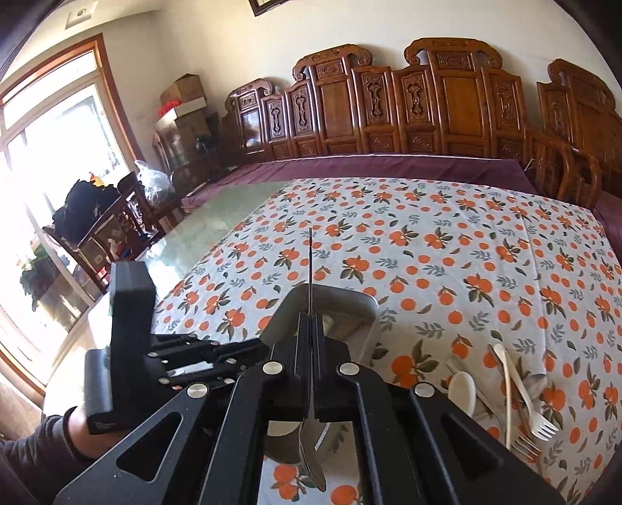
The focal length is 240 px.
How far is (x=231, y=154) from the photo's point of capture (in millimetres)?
1831

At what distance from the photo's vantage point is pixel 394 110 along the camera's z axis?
39.95 inches

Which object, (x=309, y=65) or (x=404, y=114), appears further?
(x=309, y=65)

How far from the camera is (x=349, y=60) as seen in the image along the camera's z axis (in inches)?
37.95

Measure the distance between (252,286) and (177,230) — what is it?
21.94 inches

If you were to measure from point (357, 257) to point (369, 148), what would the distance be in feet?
3.408

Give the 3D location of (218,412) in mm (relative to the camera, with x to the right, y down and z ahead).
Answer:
(-31, 52, 66)

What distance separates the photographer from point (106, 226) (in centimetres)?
114.1

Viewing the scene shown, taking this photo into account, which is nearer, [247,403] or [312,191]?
[247,403]

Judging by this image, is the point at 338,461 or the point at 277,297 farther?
the point at 277,297

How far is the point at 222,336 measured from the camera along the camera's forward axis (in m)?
0.354

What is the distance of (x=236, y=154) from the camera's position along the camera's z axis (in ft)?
5.891

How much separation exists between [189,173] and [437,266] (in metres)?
1.824

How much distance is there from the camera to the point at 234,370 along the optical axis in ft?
0.578

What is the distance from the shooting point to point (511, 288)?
0.263 meters

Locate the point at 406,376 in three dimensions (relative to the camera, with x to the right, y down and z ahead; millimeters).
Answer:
(111, 130, 236)

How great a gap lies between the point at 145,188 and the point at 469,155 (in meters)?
2.253
